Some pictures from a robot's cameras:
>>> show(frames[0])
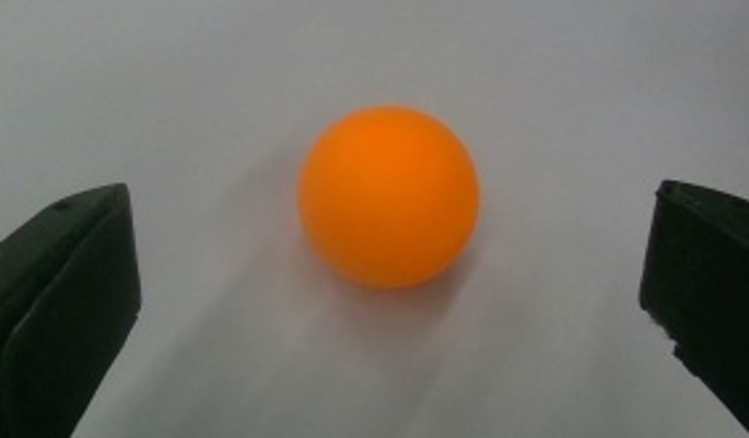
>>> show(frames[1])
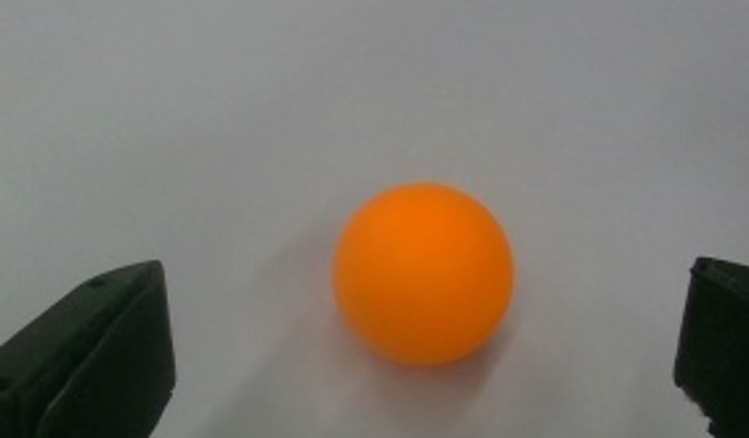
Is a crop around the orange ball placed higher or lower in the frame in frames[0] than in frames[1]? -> higher
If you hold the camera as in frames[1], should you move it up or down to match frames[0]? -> down
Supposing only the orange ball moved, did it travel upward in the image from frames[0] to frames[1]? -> no
